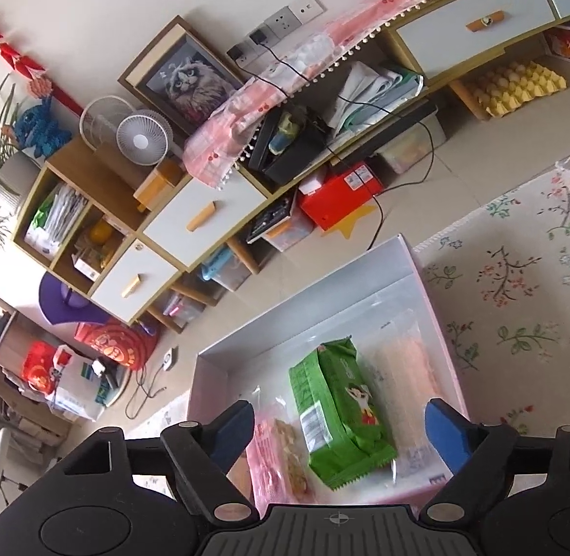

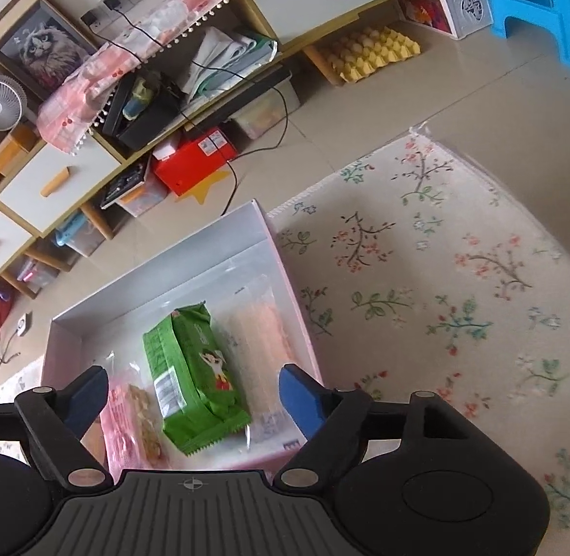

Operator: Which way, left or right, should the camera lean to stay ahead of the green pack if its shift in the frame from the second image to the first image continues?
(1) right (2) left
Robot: (1)
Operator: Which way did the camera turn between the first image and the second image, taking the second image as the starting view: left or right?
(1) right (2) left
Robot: (2)
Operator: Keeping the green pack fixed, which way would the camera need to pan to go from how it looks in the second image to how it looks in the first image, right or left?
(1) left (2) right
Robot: (1)
